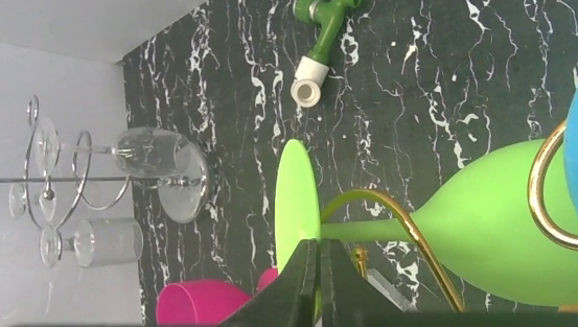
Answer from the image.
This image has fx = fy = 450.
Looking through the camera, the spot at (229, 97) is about 29.0 in away.
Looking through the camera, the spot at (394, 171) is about 20.5 in away.
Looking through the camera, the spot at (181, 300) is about 22.1 in away.
